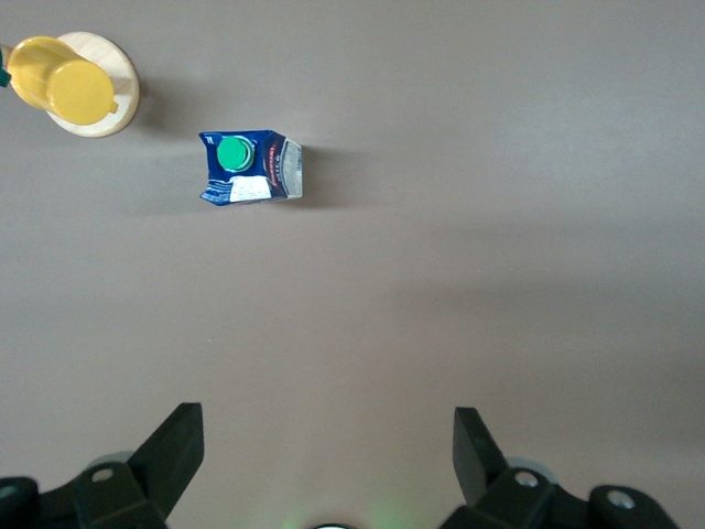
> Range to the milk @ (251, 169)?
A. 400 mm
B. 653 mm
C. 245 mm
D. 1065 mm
A. 400 mm
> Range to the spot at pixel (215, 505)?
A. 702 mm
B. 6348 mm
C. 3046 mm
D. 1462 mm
A. 702 mm
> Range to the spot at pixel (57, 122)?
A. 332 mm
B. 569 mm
B. 569 mm
